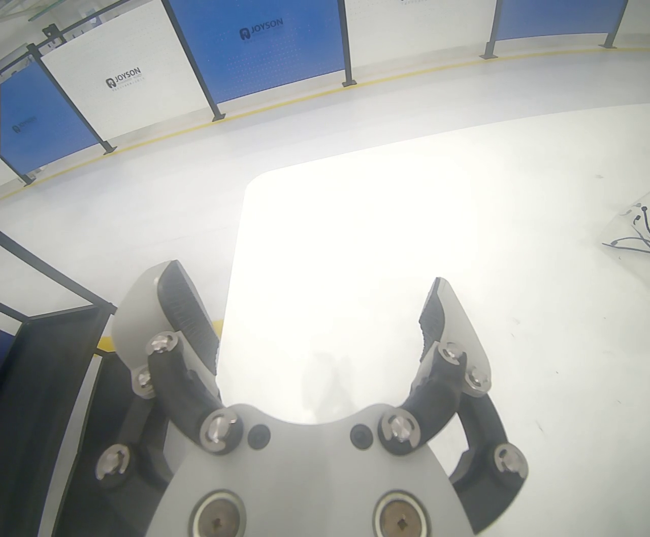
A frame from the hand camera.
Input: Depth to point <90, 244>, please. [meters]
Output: approximately 1.762 meters
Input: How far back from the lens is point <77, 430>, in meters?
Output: approximately 1.026 meters
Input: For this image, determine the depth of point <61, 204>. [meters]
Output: approximately 2.329 meters
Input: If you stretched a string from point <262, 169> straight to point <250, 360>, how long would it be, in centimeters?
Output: approximately 184.5 centimeters
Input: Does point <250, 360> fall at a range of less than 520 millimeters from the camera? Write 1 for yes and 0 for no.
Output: 1
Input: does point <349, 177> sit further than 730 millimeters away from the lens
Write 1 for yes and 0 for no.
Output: 0
